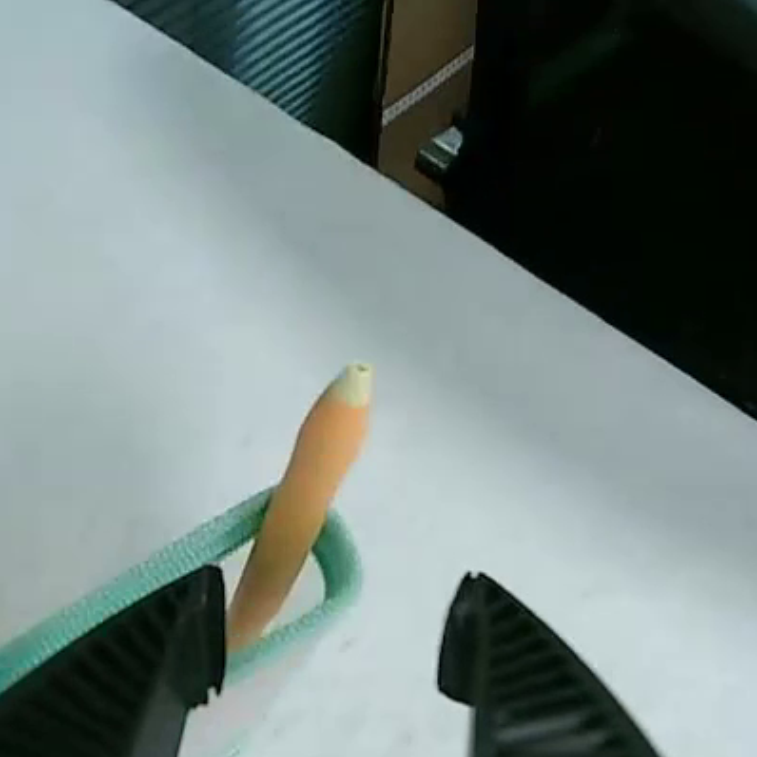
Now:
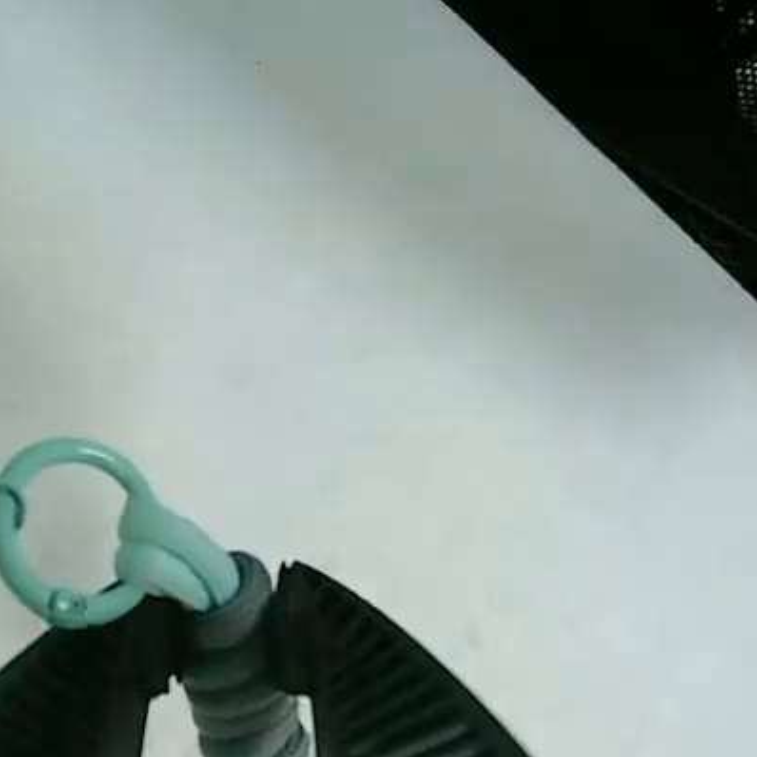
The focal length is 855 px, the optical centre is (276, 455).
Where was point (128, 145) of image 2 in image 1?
[459, 471]
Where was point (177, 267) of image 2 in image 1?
[498, 553]
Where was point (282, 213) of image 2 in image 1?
[569, 512]
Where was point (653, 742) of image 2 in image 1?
out of view
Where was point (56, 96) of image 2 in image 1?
[410, 441]
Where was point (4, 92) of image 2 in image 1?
[379, 442]
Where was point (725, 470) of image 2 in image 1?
out of view
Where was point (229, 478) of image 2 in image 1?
hidden
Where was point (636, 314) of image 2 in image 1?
out of view
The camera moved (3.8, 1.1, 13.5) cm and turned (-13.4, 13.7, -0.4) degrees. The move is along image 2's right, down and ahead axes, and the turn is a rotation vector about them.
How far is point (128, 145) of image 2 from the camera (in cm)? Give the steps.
Same point in image 1: (459, 471)
Lens distortion: small
Corrected for the turn = (459, 471) rotated by (13.4, -13.7, 0.4) degrees = (253, 270)
Shift in x = 253 - 128 = 125 px
Pixels from centre = 253 - 276 = -23 px
Depth = (focal length * move right - pixels from centre * move ahead) / shift = (855 * 3.8 - (-23) * 13.5) / 125 = (3249 - (-310.5)) / 125 = 3559.5 / 125 = 28.5 cm
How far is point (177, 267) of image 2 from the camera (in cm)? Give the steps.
Same point in image 1: (498, 553)
Lens distortion: small
Corrected for the turn = (498, 553) rotated by (13.4, -13.7, 0.4) degrees = (288, 352)
Shift in x = 288 - 177 = 111 px
Pixels from centre = 288 - 276 = 12 px
Depth = (focal length * move right - pixels from centre * move ahead) / shift = (855 * 3.8 - 12 * 13.5) / 111 = (3249 - 162) / 111 = 3087 / 111 = 27.8 cm
